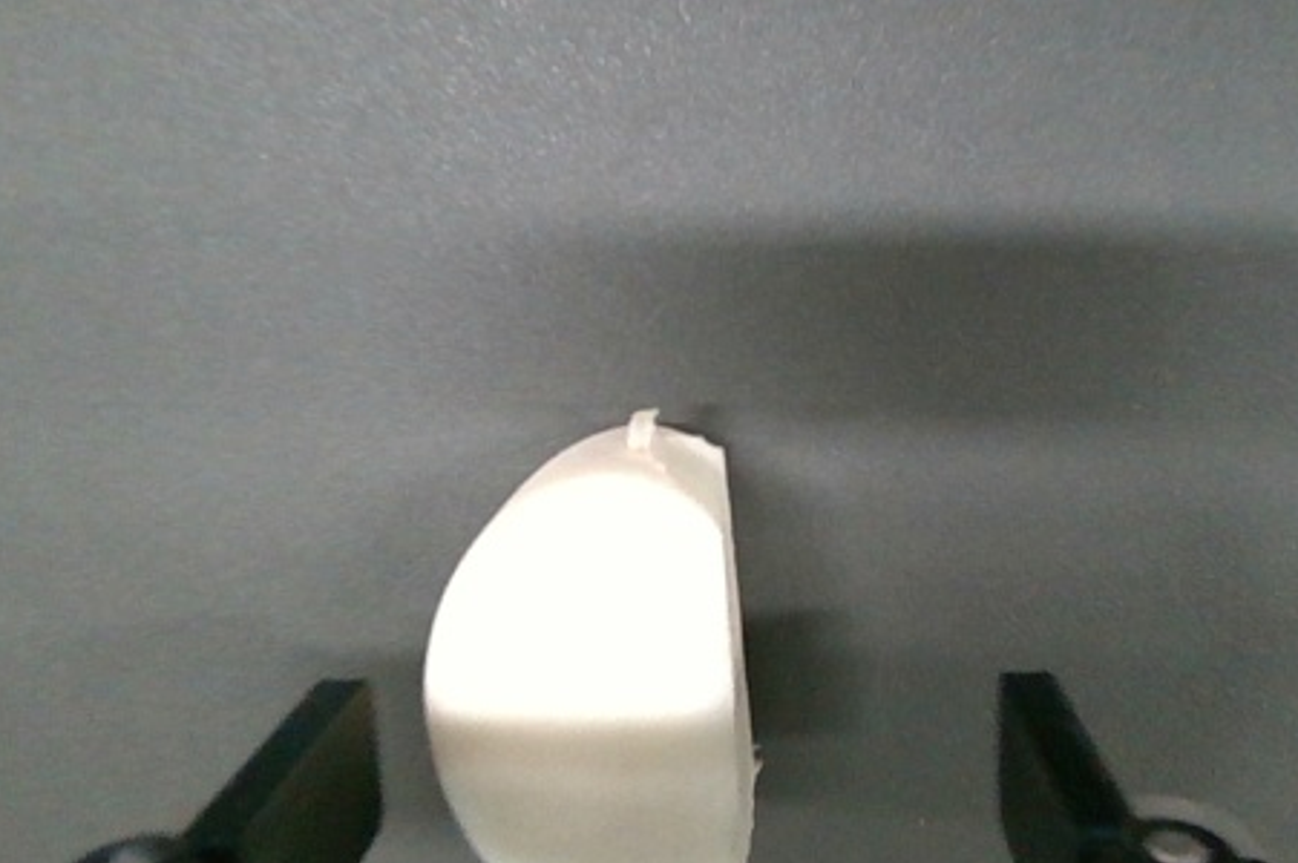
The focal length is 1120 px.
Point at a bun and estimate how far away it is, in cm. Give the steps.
Location: (588, 709)
Opposite edges: (424, 691), (745, 658)
Apparent size = sqrt((745 - 424)**2 + (691 - 658)**2) = 323 px
Real size ~ 4.2 cm
Distance = focal length * real size / apparent size = 1120 * 4.2 / 323 = 14.6 cm
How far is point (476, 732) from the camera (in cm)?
14.1
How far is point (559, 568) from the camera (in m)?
0.143
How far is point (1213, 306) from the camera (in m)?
0.173
